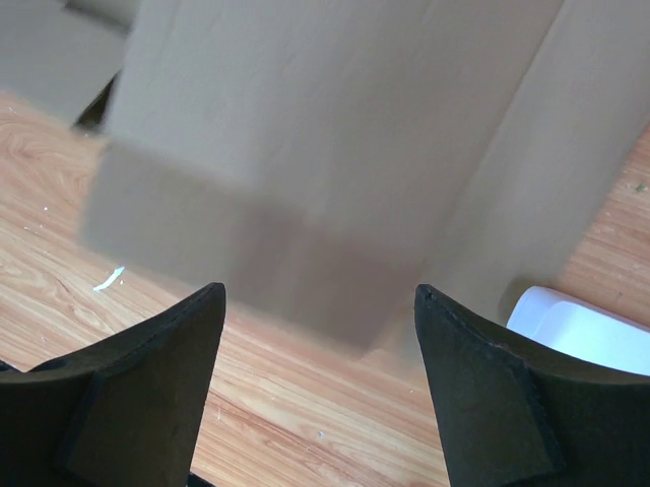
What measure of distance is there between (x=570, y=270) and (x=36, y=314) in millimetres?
368

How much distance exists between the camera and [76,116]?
27.1 centimetres

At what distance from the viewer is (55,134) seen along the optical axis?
27.8cm

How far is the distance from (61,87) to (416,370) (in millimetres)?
301

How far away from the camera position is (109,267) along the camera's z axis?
0.280 metres

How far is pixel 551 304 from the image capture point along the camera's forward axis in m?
0.182

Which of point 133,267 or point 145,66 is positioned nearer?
point 145,66

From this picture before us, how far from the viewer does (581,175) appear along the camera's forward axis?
0.194 meters

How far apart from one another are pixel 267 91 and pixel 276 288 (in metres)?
0.119

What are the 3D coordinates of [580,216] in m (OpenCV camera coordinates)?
(0.130, -0.012, 0.197)

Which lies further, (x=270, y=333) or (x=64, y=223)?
(x=64, y=223)

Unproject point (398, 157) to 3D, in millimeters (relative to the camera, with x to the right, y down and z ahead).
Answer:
(42, -46, 217)

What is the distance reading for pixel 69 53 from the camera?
266 mm

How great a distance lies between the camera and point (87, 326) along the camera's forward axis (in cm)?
29.2

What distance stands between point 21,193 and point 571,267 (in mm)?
368

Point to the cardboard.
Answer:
[336, 122]

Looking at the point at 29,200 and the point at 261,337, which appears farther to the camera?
the point at 29,200

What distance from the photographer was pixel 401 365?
23.1cm
